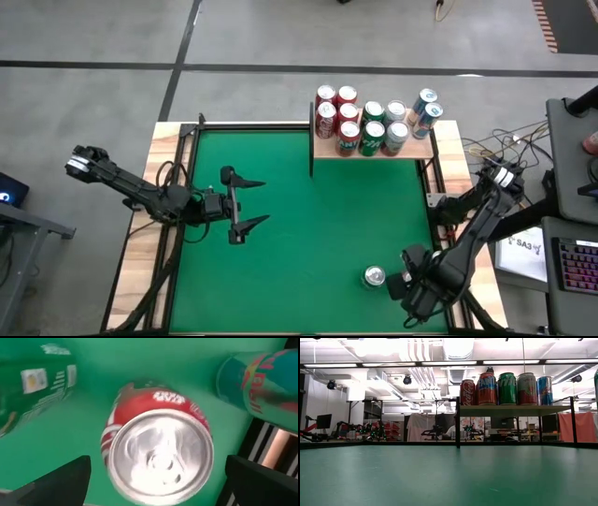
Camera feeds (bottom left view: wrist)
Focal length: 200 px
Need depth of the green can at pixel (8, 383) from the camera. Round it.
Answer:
9 cm
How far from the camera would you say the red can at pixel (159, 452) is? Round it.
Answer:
10 cm
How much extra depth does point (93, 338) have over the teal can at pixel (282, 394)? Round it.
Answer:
8 cm
